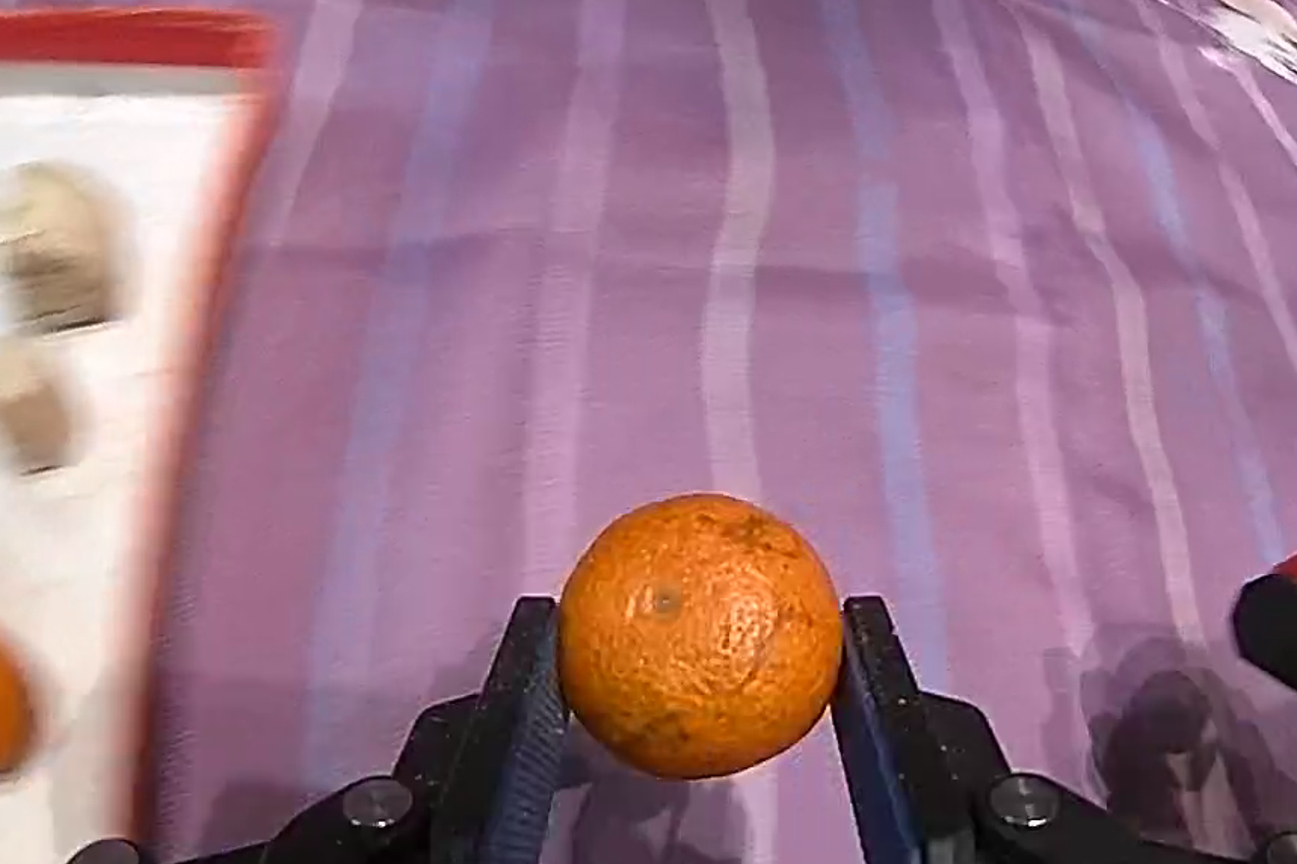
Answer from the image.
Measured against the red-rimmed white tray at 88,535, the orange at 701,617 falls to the right in the image.
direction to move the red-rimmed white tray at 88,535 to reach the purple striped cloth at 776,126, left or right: right
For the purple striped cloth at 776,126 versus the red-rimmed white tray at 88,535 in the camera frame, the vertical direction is up.
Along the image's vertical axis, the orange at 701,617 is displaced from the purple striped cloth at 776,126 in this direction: down.
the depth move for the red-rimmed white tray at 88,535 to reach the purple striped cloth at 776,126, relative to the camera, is farther
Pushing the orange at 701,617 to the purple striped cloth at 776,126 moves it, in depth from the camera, farther
